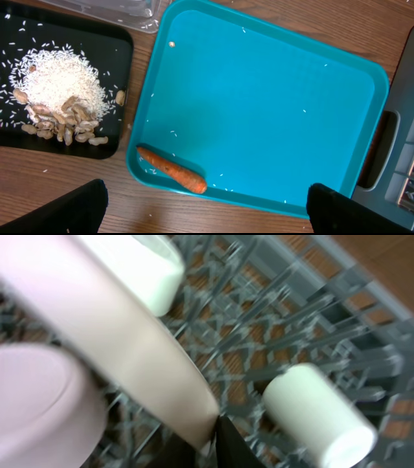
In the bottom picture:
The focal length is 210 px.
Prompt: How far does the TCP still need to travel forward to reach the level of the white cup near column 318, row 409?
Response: 3.1 inches ahead.

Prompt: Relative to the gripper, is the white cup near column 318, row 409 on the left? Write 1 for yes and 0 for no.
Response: 0

